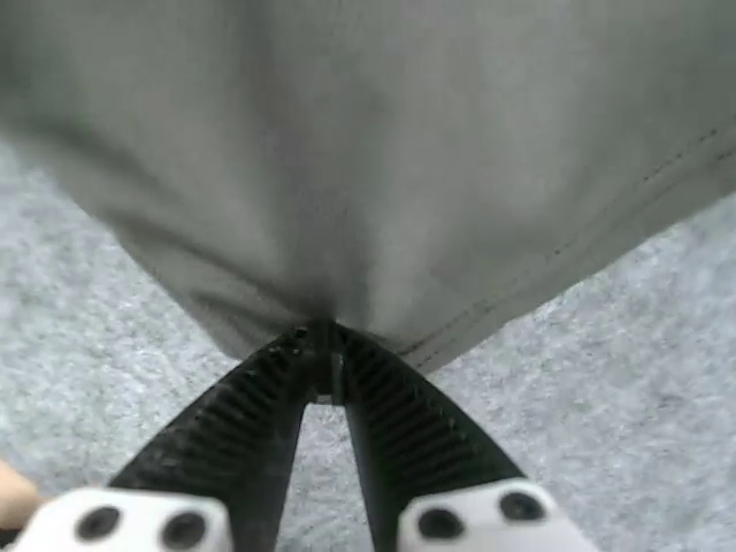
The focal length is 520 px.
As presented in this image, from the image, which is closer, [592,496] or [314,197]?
[314,197]

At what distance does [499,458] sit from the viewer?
0.292ft

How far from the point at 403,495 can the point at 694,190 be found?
9.7 centimetres

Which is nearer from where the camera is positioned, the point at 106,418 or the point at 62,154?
the point at 62,154

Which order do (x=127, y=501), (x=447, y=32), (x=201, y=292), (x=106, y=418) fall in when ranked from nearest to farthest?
(x=127, y=501) < (x=447, y=32) < (x=201, y=292) < (x=106, y=418)

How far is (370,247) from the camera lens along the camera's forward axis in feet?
0.415

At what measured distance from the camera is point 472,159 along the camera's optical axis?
119mm

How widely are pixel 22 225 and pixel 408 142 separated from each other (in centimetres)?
9.5

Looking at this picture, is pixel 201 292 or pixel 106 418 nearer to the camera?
pixel 201 292

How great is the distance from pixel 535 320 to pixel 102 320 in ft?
0.378

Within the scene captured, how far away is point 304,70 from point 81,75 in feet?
0.152

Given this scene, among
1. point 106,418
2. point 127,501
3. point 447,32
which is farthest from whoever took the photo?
point 106,418

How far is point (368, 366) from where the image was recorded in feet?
0.384

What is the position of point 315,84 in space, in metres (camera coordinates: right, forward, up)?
(-0.010, 0.113, 0.040)

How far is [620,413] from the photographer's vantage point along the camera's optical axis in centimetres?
15.5

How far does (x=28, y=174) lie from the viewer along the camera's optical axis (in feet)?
0.399

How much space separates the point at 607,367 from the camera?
14.8cm

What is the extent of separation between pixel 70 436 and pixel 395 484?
112 mm

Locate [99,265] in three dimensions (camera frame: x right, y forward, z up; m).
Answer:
(-0.066, 0.132, 0.001)

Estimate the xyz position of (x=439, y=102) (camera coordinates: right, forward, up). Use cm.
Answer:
(1.7, 11.5, 3.7)

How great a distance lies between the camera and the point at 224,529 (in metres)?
0.073

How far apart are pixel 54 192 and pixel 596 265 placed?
13.1 cm

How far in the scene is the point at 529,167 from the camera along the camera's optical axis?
0.393 feet
